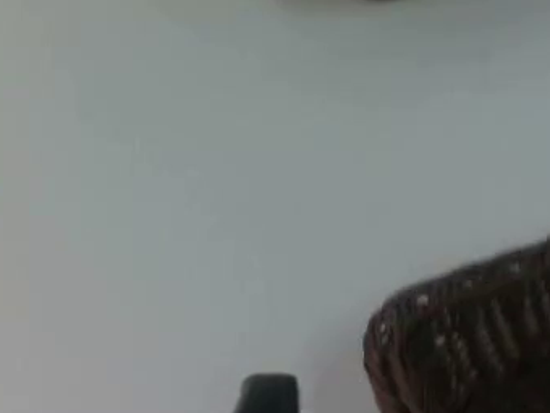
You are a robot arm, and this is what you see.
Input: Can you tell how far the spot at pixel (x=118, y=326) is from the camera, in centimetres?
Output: 49.7 centimetres.
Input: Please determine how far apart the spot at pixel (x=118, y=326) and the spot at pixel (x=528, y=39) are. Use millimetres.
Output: 311 millimetres.
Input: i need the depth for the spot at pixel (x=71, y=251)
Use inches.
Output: 20.7 inches.
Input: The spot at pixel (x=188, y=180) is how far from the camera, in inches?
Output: 21.8 inches.
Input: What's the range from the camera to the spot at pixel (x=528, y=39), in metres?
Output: 0.618 metres.
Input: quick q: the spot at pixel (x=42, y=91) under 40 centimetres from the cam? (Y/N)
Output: N.
